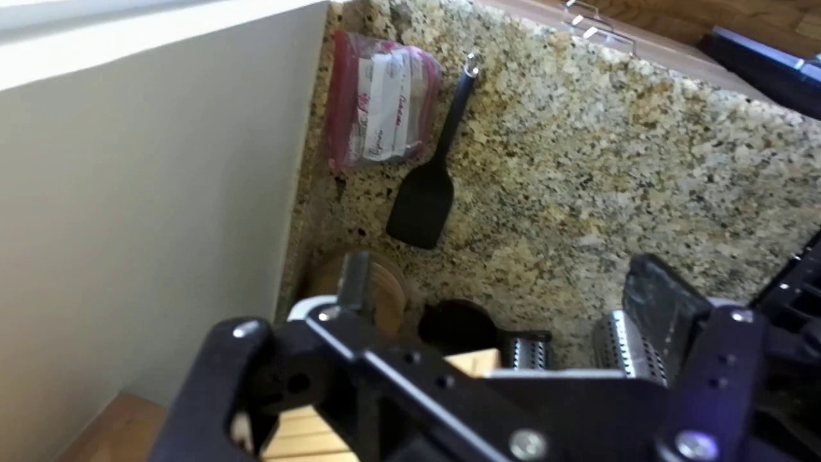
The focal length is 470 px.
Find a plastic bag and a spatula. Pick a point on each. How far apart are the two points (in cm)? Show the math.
Plastic bag: at (385, 99), depth ≈ 68.4 cm
Spatula: at (423, 199), depth ≈ 83.2 cm
Offset across the image ≈ 14.8 cm
Depth offset = 83.2 - 68.4 = 14.8 cm
Straight-line distance = √(offset across the image² + depth offset²) = √(14.8² + 14.8²) = 20.9 cm
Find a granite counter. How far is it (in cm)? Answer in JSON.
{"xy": [577, 161], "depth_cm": 74.0}
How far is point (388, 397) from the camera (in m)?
0.09
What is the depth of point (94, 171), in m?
0.33
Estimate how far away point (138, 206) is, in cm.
38.7
